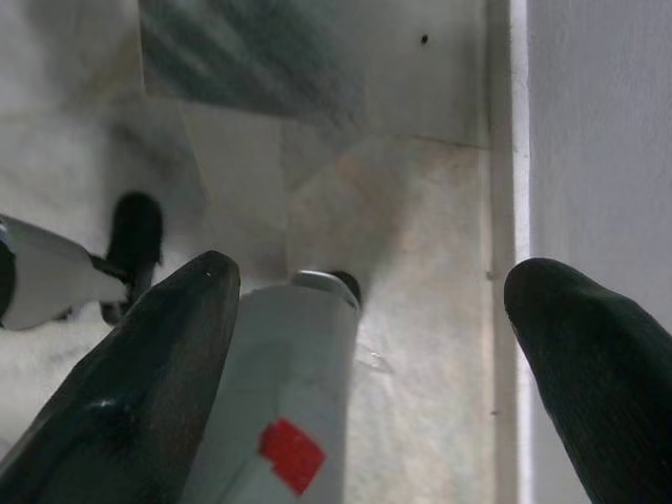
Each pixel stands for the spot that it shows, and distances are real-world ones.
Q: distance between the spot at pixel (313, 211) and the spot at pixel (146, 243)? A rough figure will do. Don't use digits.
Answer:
Twenty-four centimetres.
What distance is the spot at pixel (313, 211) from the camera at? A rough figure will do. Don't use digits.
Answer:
Sixty-one centimetres.
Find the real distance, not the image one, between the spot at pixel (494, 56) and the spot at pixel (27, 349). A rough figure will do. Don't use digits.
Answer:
Seventy-seven centimetres.
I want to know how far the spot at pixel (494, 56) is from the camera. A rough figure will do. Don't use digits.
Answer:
Fifty-six centimetres.
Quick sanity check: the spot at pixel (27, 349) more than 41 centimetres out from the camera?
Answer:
Yep.
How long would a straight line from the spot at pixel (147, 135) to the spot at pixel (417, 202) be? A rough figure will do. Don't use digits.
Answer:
Forty centimetres.
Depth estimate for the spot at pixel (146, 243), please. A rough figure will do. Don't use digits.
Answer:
Sixty-one centimetres.
